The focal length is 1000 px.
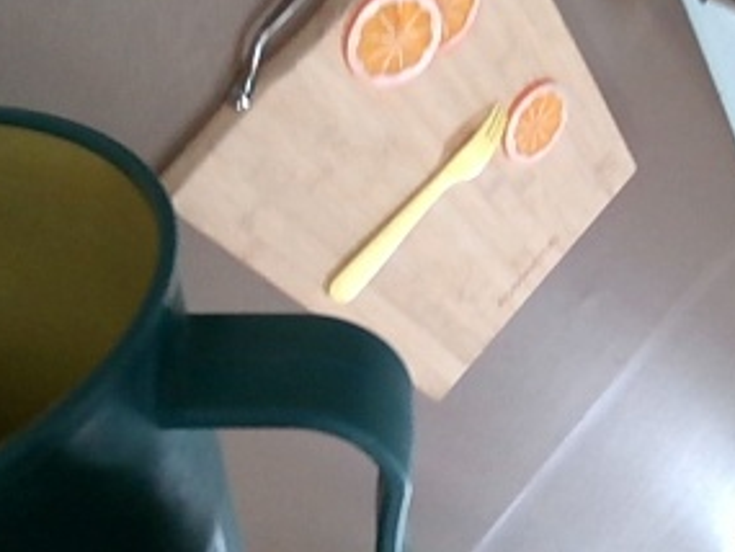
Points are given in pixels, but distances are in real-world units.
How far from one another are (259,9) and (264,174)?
0.086m

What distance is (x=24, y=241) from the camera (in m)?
0.155

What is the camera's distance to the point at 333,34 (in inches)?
20.16

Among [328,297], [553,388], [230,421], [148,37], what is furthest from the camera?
[553,388]

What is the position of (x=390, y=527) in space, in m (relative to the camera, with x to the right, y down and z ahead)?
(0.003, 0.033, 0.130)

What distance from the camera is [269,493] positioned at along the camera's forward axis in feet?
2.360

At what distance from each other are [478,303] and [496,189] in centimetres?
9.7

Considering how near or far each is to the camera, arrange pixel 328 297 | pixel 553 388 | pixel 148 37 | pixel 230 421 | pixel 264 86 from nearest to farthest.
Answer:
pixel 230 421 < pixel 148 37 < pixel 264 86 < pixel 328 297 < pixel 553 388

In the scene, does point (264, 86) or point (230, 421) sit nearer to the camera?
point (230, 421)

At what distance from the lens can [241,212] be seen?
0.539 m

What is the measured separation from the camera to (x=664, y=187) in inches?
32.78

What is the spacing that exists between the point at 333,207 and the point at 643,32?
278 millimetres

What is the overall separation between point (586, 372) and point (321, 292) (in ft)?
1.298

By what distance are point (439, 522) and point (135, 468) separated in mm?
811

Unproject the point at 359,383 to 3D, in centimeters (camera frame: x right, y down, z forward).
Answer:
(-0.1, 1.3, 12.4)

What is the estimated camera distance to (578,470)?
40.66 inches

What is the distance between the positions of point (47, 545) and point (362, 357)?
4.3 centimetres

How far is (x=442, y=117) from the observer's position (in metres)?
0.595

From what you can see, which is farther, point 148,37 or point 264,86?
point 264,86

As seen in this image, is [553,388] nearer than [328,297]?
No

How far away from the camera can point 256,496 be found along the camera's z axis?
70.9 cm

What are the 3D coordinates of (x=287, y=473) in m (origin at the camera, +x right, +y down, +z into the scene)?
(-0.055, 0.140, 0.719)

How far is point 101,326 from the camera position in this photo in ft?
0.499
